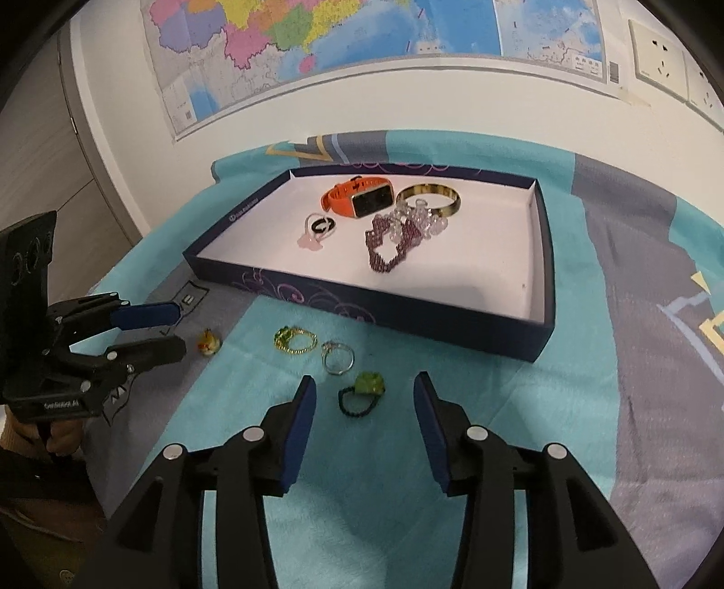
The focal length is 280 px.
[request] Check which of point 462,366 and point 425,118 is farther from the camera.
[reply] Point 425,118 is more distant.
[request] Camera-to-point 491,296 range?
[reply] Around 6.5in.
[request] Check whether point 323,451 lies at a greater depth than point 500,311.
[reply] Nope.
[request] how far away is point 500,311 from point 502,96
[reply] Estimated: 11.2in.
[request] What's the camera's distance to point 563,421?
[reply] Depth: 4.2in.
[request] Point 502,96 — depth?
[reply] 9.0in or so.
